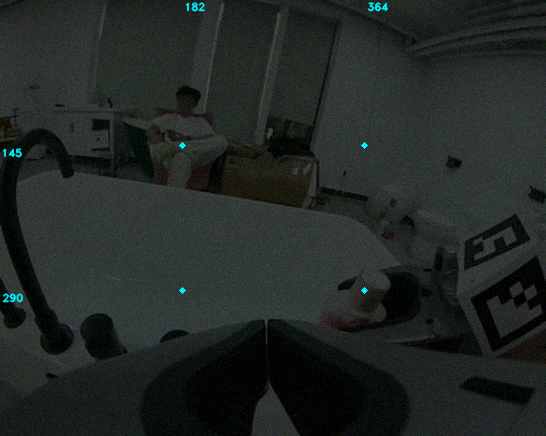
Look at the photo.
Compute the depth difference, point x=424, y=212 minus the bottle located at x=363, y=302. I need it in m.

Around 2.02 meters.

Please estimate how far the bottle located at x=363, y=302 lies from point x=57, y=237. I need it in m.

Around 1.13 meters.

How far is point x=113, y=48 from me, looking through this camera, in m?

Around 2.12 meters.

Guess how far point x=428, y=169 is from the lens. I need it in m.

Around 2.75 meters.

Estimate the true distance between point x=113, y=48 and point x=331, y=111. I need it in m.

Around 3.27 meters.

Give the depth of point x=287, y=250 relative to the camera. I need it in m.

Around 0.94 meters.

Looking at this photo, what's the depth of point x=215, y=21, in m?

Around 2.23 meters.

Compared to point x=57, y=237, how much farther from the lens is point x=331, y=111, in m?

Around 2.24 meters.

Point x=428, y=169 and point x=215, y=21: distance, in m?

Around 3.56 meters.

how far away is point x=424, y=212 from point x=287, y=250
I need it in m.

Around 2.07 meters.

